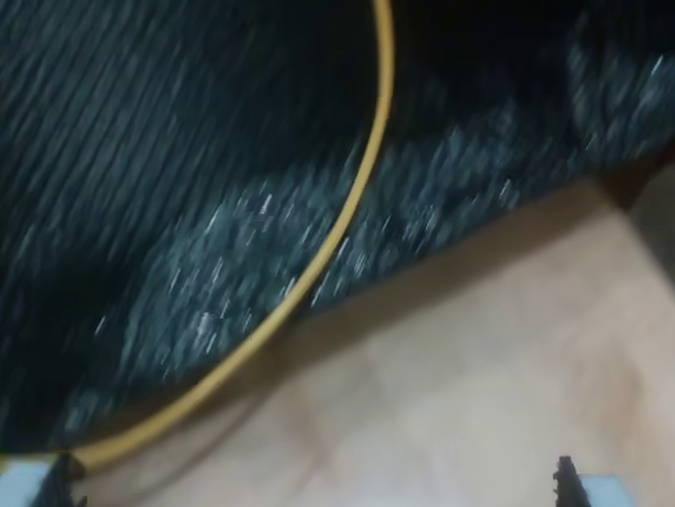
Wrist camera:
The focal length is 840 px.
How far does the camera sit from pixel (x=386, y=448)?
A: 17.2 cm
B: 37.3 cm
B
Please report the distance between the lens and pixel (x=596, y=63).
A: 26.1 cm
B: 8.1 cm
C: 14.5 cm
D: 46.8 cm
D
Estimate the real-world distance between pixel (x=386, y=448) and pixel (x=538, y=365).
A: 2.4 cm
B: 8.1 cm
C: 15.0 cm
D: 4.4 cm
B
What distance is pixel (x=538, y=365) from the camera at?
A: 10.9 cm
B: 39.2 cm
C: 16.7 cm
D: 25.6 cm
B
How far is pixel (x=422, y=45) from me, looking through this camera?
A: 46.5 cm
B: 23.9 cm
A
what is distance between pixel (x=298, y=281) and pixel (x=422, y=45)
A: 7.7 cm
B: 16.4 cm
B
Compute the depth of pixel (x=147, y=79) in camera coordinates.
A: 42.8 cm
B: 78.8 cm
A
